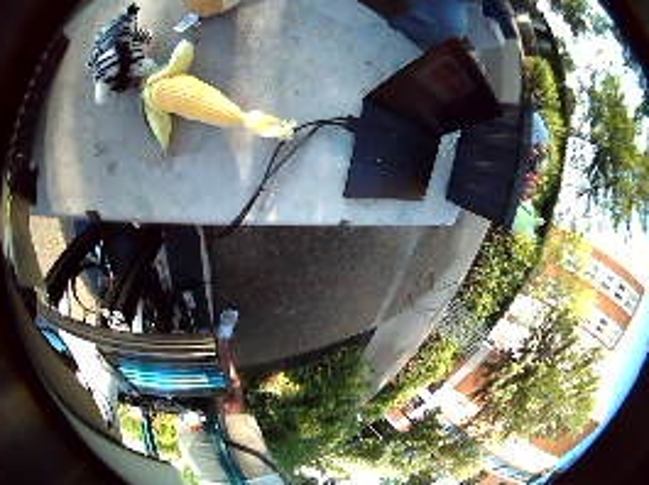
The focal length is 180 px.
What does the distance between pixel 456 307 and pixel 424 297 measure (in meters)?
2.065

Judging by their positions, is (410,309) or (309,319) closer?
(309,319)

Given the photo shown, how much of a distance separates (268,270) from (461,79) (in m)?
1.165

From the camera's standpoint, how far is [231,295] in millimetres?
1041

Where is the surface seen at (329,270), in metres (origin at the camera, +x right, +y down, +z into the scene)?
(0.033, 0.201, 1.312)

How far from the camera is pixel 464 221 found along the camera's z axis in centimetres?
210.9

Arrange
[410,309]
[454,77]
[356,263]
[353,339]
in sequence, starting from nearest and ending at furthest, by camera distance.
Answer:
[454,77] < [356,263] < [353,339] < [410,309]

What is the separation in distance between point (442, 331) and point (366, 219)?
16.696 ft

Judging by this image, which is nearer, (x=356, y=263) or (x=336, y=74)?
(x=336, y=74)

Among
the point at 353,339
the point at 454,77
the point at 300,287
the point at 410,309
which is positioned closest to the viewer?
the point at 454,77

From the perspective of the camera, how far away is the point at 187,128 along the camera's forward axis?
0.767ft

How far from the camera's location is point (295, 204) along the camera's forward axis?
40.9cm

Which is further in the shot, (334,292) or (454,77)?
(334,292)

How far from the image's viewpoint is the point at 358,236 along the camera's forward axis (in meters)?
1.291

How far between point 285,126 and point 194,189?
21.2 cm

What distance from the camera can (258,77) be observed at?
9.26 inches

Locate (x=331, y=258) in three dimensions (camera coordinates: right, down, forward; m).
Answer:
(0.049, 0.111, 1.268)

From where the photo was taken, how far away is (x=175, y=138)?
0.232 metres

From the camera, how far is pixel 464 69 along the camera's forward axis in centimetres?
18.3

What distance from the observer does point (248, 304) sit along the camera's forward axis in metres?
1.133

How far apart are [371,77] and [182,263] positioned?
767 millimetres

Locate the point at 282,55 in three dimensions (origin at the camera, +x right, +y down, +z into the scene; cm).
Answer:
(-8.5, -34.0, 22.6)

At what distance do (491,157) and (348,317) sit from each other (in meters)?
1.680
